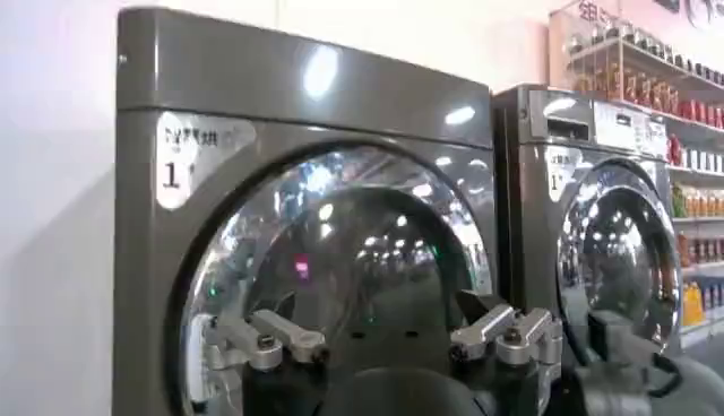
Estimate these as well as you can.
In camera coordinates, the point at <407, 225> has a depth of 679 millimetres.
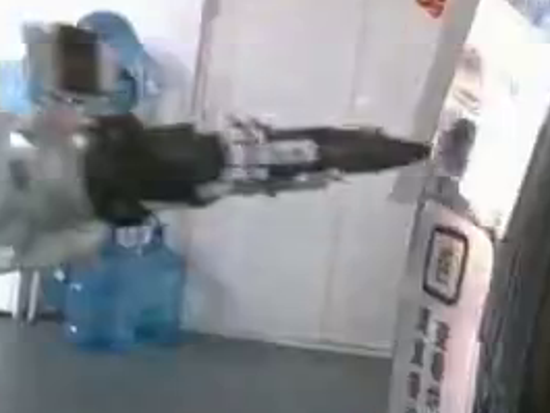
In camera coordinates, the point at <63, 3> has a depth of 3443 millimetres.
